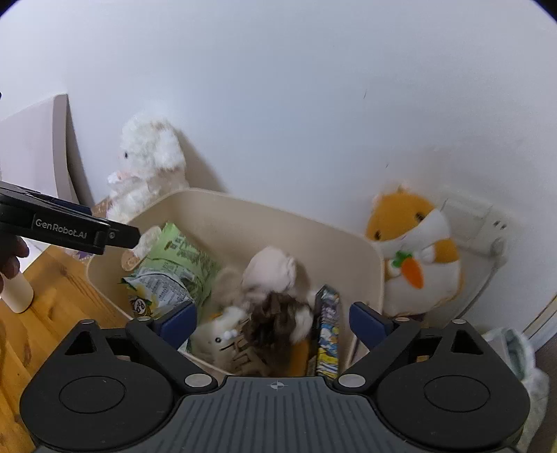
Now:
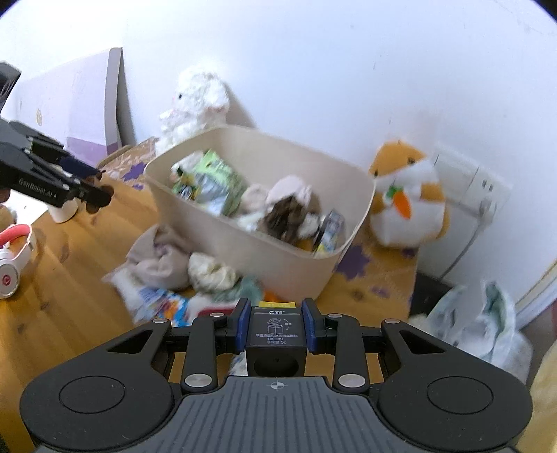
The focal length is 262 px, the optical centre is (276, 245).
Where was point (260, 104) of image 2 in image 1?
[224, 154]
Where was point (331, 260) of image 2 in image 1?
hidden
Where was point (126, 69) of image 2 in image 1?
[73, 118]
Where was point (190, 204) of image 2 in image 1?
hidden
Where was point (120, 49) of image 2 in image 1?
[65, 96]
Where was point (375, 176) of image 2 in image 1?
[376, 240]
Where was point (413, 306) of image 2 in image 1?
hidden
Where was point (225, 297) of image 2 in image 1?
hidden
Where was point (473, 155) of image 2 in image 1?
[484, 193]
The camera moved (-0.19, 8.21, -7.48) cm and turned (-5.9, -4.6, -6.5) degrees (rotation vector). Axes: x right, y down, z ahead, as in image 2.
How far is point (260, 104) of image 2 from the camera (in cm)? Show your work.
In image 1: (224, 154)
Lens distortion: too large to triangulate
Depth by eye ~ 44.1 cm
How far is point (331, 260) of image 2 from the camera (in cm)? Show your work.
In image 1: hidden, so can't triangulate
Depth by eye ~ 24.7 cm
